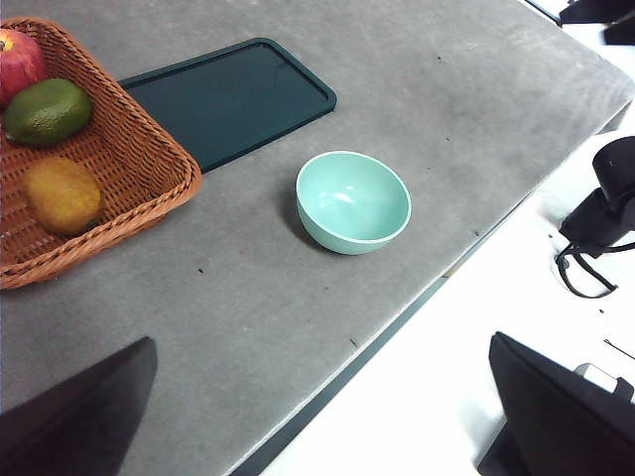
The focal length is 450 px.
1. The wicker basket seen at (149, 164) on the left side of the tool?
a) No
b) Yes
b
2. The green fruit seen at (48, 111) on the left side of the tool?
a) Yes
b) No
a
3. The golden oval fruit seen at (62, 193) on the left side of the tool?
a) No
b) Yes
b
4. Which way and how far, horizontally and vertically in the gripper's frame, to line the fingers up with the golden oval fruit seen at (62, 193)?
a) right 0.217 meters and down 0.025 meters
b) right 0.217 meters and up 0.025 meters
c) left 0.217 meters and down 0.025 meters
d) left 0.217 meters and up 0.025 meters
c
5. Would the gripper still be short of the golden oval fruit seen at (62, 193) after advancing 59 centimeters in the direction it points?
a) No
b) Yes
a
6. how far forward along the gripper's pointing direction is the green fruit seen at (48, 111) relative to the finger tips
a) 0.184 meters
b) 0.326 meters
b
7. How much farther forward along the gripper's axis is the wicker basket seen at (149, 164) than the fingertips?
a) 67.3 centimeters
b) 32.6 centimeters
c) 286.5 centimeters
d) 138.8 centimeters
b
